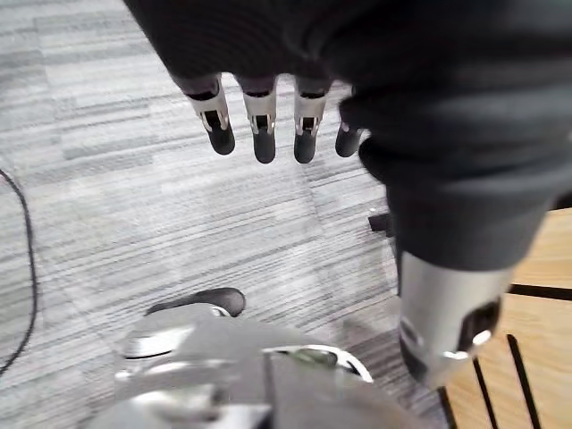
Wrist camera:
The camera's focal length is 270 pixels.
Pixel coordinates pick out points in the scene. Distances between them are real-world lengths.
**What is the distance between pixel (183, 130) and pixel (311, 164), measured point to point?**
0.289 m

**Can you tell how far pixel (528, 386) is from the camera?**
0.417 m

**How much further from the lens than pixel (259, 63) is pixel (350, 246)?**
0.546 m

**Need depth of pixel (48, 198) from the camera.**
0.499 m

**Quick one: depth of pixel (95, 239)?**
0.506 m

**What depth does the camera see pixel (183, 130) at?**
0.580 m

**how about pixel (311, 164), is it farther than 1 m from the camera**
no

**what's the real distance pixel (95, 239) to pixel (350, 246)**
0.519 m

